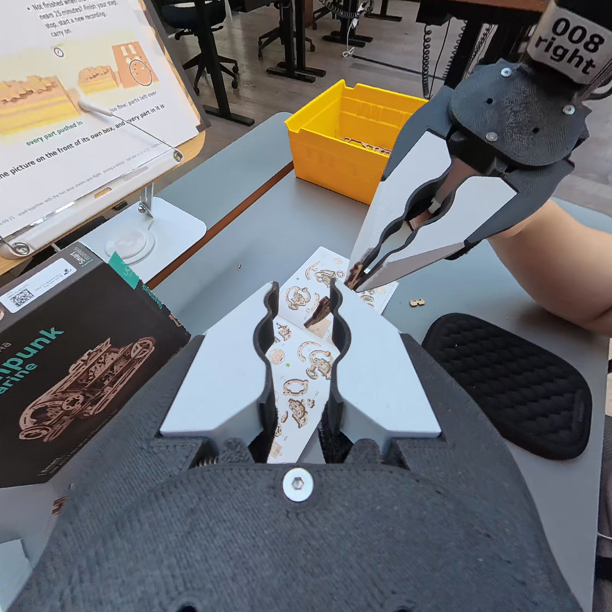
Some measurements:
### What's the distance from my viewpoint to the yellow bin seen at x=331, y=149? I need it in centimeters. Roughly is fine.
The camera is 43 cm from the yellow bin seen at x=331, y=149.

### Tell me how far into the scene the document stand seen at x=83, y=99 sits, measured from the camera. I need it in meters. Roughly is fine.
About 0.25 m from the camera.

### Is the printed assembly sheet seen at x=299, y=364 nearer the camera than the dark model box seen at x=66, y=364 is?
no

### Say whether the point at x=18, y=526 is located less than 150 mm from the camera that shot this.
no

